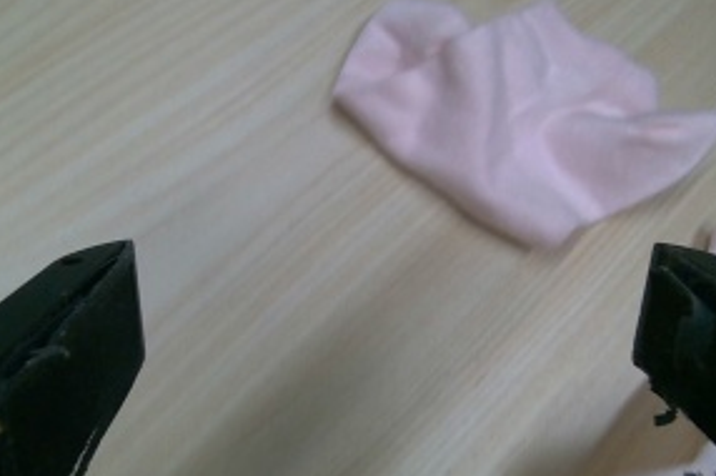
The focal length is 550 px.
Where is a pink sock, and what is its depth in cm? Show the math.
Pixel: (504, 106)
Opposite edges: (372, 17), (643, 197)
Size in the image = sqrt((643 - 372)^2 + (197 - 17)^2) = 325 px
Actual size ≈ 12.2 cm
Distance from the camera = focal length * actual size / size in the image = 550 * 12.2 / 325 = 20.6 cm
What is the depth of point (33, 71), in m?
0.186
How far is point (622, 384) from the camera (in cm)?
17.8
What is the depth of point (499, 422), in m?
0.168
